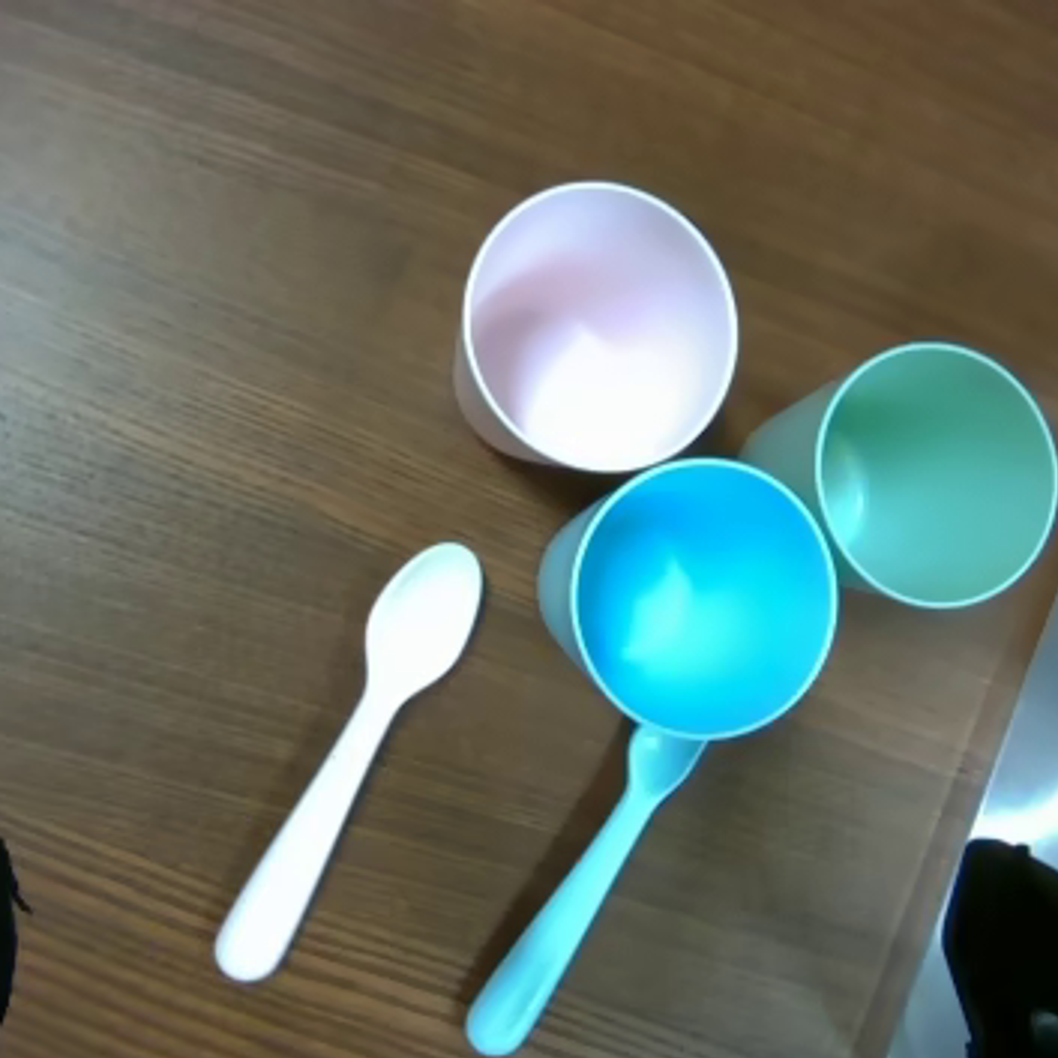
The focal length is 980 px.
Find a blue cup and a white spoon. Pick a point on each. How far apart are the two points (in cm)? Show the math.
Blue cup: at (687, 579), depth ≈ 33.7 cm
White spoon: at (421, 618), depth ≈ 32.7 cm
Gap in the image plane ≈ 9.2 cm
Depth gap = 33.7 - 32.7 = 1.0 cm
Straight-line distance = sqrt(gap in the image plane^2 + depth gap^2) = sqrt(9.2^2 + 1.0^2) = 9.3 cm
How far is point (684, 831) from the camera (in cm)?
34.9
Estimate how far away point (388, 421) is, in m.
0.334
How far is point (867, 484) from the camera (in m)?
0.359
